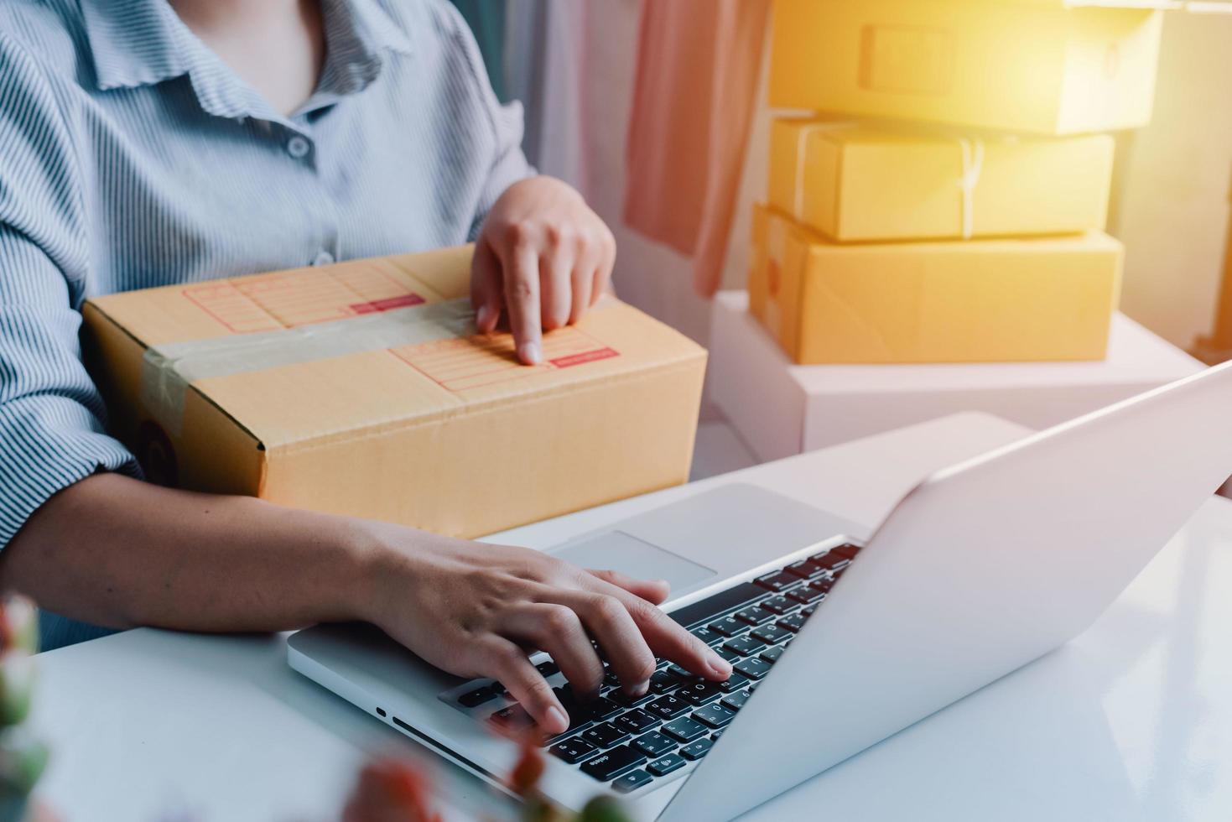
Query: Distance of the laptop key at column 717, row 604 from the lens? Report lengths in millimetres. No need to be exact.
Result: Around 807 millimetres.
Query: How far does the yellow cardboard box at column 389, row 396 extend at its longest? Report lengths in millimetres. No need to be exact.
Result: Around 300 millimetres.
